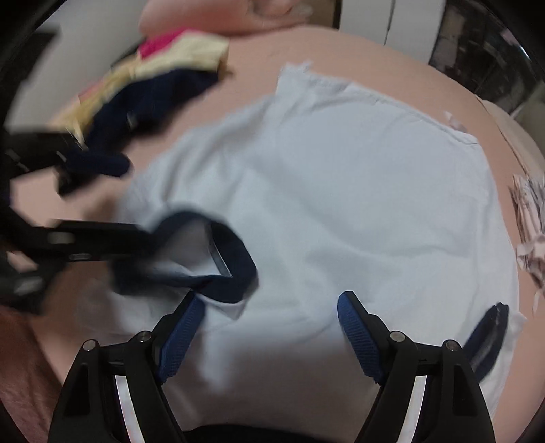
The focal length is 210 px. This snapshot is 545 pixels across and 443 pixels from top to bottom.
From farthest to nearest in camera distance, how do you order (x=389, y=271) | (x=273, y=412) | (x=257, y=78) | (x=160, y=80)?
(x=257, y=78), (x=160, y=80), (x=389, y=271), (x=273, y=412)

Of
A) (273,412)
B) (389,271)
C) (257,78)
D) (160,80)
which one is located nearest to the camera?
(273,412)

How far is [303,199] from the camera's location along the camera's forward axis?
0.551 feet

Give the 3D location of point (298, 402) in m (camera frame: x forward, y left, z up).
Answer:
(0.102, -0.018, -0.110)

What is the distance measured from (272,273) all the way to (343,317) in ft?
0.185

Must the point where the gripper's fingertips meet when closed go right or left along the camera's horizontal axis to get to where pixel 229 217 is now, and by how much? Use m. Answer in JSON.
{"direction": "left", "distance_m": 0.033}

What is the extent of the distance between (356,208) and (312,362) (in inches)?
4.90

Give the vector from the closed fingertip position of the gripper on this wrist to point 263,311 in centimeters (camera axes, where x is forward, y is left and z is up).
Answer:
(0.1, 0.6, -1.5)

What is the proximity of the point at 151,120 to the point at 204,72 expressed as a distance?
0.126 meters

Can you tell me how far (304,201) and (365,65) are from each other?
0.479 m

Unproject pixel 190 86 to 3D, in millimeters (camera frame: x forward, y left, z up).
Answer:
(234, 119, 215)

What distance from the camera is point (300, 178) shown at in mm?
178

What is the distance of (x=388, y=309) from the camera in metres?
0.128

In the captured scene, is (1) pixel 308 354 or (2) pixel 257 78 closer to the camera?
(1) pixel 308 354

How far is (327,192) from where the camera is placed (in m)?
0.173

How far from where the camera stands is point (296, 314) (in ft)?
0.423

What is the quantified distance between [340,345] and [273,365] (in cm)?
4.6

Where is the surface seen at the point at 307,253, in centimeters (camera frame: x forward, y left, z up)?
(14.7, -2.6, -1.5)

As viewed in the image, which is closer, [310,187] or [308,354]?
[308,354]

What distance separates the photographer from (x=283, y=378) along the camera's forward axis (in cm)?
11.0

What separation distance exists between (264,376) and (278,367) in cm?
1.1

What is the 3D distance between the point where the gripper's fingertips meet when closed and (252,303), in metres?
0.017

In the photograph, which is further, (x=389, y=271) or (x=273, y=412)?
(x=389, y=271)

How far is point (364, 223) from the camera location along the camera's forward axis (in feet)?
0.520

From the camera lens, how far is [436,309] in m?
0.124

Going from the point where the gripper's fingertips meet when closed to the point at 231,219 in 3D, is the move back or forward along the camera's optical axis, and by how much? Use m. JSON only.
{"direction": "forward", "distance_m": 0.029}

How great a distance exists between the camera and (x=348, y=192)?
0.174m
